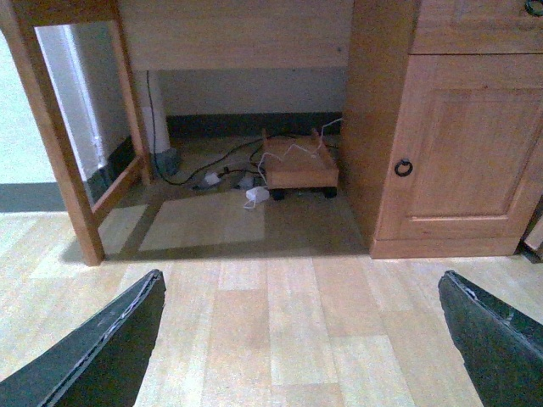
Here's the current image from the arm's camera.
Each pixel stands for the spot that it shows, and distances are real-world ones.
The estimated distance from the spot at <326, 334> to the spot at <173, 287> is 39.7cm.
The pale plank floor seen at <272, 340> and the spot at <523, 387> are 69.7cm apart.
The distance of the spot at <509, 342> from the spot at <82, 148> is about 118.9cm.
